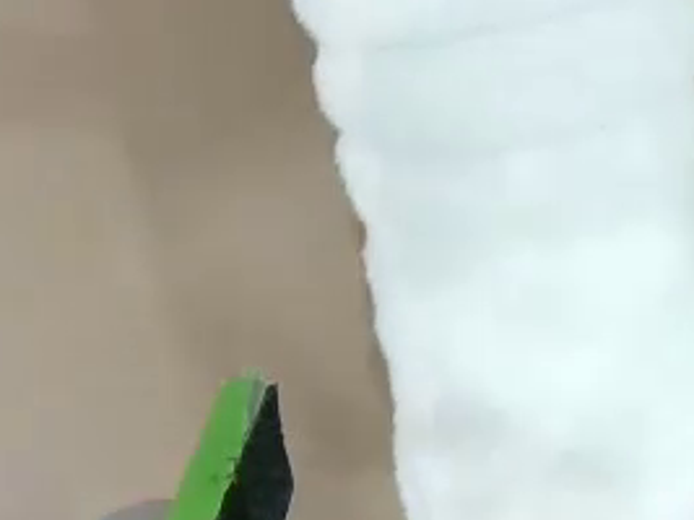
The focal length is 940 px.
In this image, the depth of the point at (411, 328) is roughly 194 mm.
Along the camera's viewing axis, the point at (14, 243) is 235 mm out.
The camera sees the point at (14, 393) at a depth of 253 mm.
Relative to the camera, the point at (326, 474) sits at a depth of 275 mm.
Between the point at (567, 172) and the point at (100, 71), the one more in the foreground is the point at (567, 172).
Measured from the camera, the point at (227, 193) is 235 mm away.
